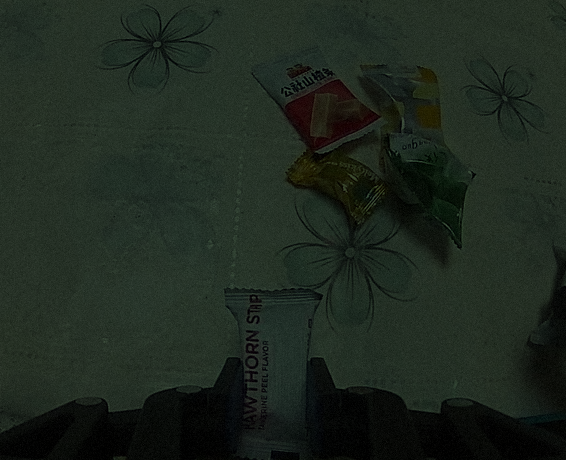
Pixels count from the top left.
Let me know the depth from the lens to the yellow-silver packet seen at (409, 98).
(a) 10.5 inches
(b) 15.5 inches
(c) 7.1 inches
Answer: (a) 10.5 inches
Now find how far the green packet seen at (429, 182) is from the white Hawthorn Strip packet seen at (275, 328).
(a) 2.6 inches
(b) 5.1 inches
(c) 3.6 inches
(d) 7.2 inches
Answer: (b) 5.1 inches
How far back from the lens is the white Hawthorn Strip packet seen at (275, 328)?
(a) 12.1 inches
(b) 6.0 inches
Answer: (b) 6.0 inches
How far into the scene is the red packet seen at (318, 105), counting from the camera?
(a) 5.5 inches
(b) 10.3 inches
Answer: (b) 10.3 inches
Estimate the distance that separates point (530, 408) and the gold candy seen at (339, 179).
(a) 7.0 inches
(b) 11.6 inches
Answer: (a) 7.0 inches
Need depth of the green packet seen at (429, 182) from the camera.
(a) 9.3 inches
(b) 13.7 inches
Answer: (a) 9.3 inches
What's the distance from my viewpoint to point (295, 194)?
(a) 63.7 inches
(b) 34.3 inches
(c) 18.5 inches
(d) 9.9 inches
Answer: (d) 9.9 inches
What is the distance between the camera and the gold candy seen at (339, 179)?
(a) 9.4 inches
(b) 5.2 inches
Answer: (a) 9.4 inches
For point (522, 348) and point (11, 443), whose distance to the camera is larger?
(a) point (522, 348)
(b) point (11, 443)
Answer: (a) point (522, 348)
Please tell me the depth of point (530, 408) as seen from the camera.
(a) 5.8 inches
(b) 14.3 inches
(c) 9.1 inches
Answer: (c) 9.1 inches
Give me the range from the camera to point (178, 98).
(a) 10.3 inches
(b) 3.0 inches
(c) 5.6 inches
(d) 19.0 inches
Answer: (a) 10.3 inches
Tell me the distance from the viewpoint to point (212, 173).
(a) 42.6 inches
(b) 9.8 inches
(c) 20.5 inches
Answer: (b) 9.8 inches
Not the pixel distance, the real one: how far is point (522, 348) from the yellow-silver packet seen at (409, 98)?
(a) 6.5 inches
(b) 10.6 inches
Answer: (a) 6.5 inches
